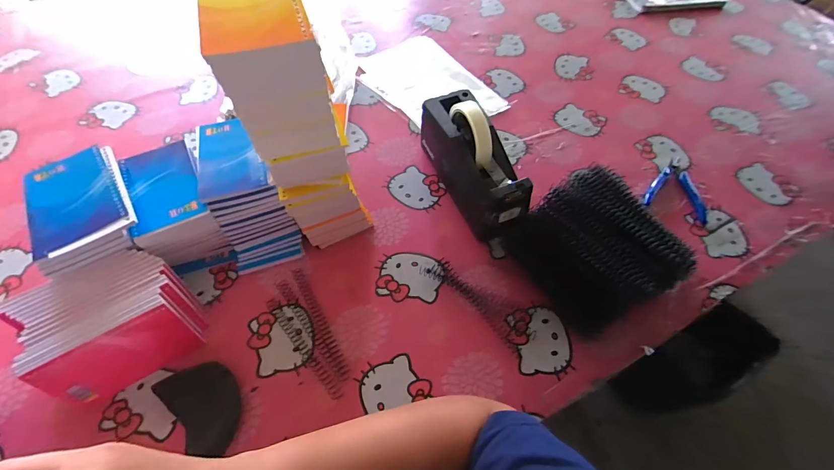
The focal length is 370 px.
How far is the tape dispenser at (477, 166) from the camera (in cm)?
50.8
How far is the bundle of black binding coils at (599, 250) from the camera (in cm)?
44.9
